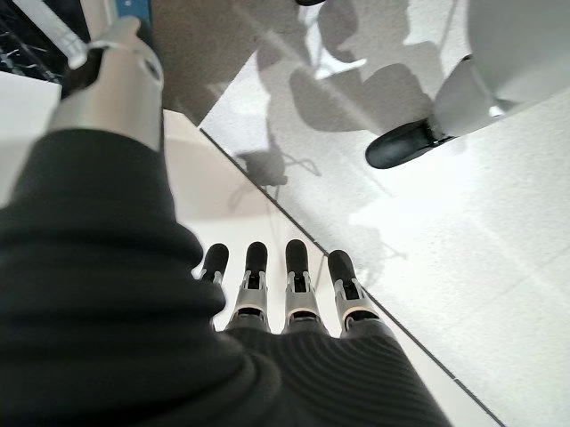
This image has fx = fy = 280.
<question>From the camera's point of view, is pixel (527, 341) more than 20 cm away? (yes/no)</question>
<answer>yes</answer>
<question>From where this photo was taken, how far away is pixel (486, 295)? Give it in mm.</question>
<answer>approx. 544 mm</answer>
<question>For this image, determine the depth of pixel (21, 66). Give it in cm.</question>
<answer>approx. 41.7 cm</answer>
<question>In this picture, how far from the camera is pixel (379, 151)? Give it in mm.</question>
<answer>approx. 554 mm</answer>
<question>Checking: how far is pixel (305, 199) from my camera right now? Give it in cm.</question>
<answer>approx. 60.7 cm</answer>
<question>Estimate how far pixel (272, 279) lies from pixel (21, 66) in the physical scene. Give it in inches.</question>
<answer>approx. 18.5 in</answer>
